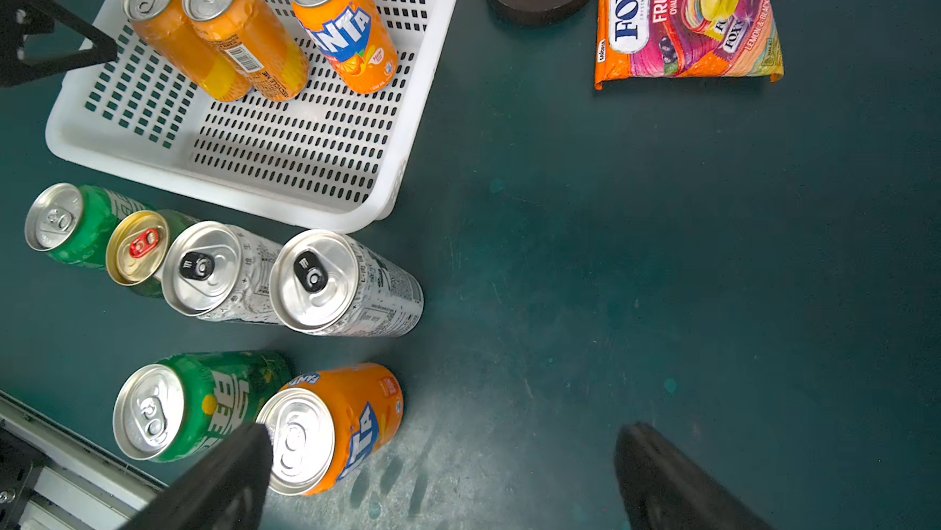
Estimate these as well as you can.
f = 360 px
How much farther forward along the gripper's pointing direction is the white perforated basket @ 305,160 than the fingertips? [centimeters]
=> roughly 33.0 cm
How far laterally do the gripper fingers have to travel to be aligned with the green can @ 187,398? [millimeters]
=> left: 164 mm
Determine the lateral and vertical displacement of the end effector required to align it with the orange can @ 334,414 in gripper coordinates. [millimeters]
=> left: 61 mm; down: 95 mm
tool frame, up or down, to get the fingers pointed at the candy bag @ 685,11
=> up
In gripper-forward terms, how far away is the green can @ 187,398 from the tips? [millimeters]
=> roughly 105 mm
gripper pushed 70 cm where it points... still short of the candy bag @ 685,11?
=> nope
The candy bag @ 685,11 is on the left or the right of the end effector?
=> right
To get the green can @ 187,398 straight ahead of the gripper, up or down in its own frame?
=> down
